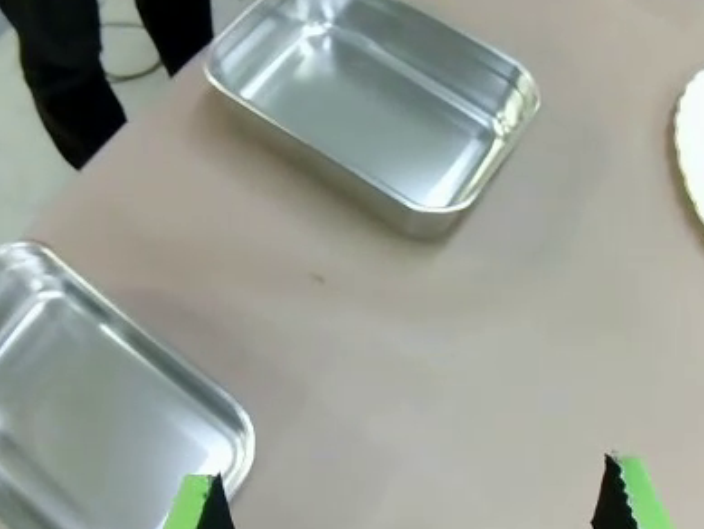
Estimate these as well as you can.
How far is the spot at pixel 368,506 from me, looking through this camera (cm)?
The camera is 34.2 cm from the spot at pixel 368,506.
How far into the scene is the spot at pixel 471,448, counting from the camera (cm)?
Looks like 35.7 cm.
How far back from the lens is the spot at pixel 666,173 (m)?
That's 0.433 m.
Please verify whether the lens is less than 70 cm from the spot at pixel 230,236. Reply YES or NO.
YES
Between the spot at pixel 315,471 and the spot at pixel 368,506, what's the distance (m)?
About 0.035 m.
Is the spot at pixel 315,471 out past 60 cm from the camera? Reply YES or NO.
NO
